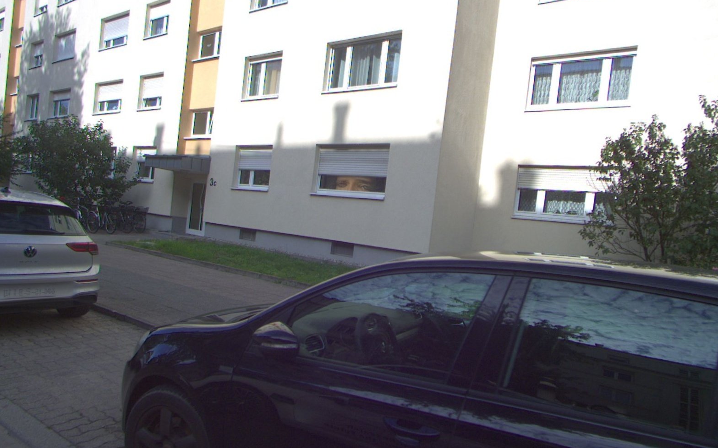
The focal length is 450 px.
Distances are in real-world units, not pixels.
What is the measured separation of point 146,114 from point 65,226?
14753 mm

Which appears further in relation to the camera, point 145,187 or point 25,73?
point 25,73

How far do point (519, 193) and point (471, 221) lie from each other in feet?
4.77

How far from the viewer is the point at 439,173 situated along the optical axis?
10603mm

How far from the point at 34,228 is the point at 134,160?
1521 cm

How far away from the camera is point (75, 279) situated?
496 cm

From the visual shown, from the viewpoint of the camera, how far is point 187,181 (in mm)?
17364

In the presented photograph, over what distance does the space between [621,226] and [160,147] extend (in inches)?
619

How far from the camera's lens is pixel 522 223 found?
11.9 meters

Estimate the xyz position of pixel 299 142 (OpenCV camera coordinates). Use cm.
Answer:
(-172, -228, 1334)

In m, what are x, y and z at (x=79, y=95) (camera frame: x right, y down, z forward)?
(-13.06, -5.78, 22.00)

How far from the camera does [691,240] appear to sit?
7.84 meters

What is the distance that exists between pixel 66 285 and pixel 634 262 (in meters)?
10.9

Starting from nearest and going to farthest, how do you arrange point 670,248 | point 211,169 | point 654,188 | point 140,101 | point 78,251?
point 78,251, point 654,188, point 670,248, point 211,169, point 140,101

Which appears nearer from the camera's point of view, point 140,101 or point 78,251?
point 78,251

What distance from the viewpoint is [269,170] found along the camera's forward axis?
14890mm

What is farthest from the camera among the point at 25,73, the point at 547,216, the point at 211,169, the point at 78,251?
the point at 25,73

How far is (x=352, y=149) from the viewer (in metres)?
12.3

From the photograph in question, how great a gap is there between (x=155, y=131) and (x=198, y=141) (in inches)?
92.5

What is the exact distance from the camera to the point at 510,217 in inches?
475

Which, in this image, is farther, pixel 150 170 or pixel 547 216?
pixel 150 170

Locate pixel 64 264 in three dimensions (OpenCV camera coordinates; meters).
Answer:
(-3.15, 0.43, 4.95)

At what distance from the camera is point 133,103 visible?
19.0 meters
